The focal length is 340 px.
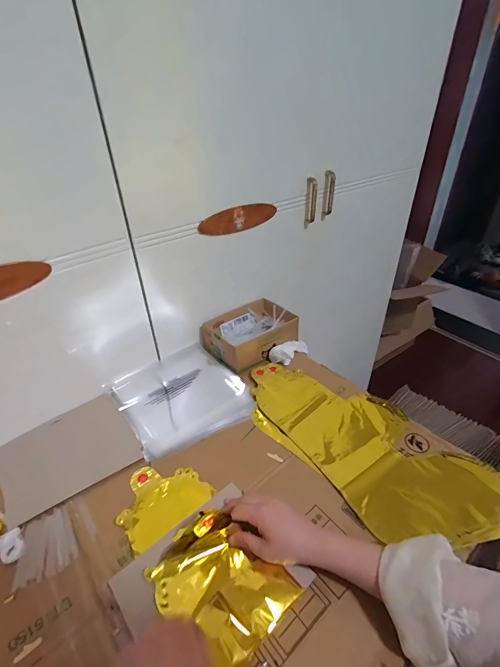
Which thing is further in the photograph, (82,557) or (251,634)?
(82,557)

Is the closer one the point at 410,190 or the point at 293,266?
the point at 410,190

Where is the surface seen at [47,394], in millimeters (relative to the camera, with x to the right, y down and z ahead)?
(-387, 117, 644)

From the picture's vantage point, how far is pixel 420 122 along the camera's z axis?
3.143 ft

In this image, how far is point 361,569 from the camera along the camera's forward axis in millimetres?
382

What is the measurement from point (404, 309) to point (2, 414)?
1.551 meters

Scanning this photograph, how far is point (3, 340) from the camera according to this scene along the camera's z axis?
0.571 m

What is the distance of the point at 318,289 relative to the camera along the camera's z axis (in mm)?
1405

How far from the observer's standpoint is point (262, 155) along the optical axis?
101.6cm

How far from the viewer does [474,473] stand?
51.8cm

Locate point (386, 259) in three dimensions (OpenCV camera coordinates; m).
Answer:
(0.488, -0.265, 1.203)

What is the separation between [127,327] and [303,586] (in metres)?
0.517

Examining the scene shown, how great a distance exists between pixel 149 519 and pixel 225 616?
0.529 ft

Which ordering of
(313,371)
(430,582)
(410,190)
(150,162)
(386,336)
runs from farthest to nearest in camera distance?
1. (386,336)
2. (410,190)
3. (313,371)
4. (150,162)
5. (430,582)

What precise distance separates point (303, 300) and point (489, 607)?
4.018 feet

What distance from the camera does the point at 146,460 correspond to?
548 mm

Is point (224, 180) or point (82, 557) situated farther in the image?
point (224, 180)

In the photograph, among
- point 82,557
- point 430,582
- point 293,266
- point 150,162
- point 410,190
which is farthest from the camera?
point 293,266

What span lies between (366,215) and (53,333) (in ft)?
3.104

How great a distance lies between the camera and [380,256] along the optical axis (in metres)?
1.196

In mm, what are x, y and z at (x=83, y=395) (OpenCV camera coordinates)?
(-339, 127, 687)

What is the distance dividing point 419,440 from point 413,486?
0.305 feet

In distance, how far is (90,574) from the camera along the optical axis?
0.418m
